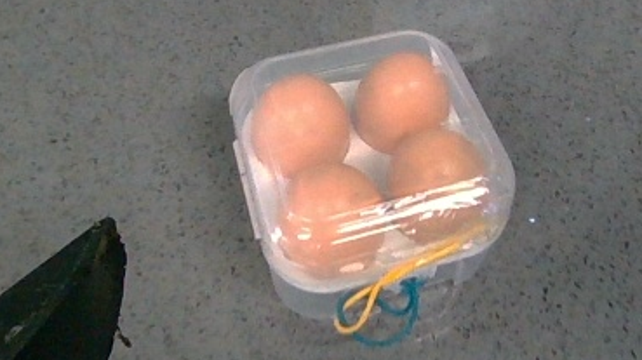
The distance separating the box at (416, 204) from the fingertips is 150 mm.
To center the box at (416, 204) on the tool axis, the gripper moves 18 mm to the right and 88 mm down.
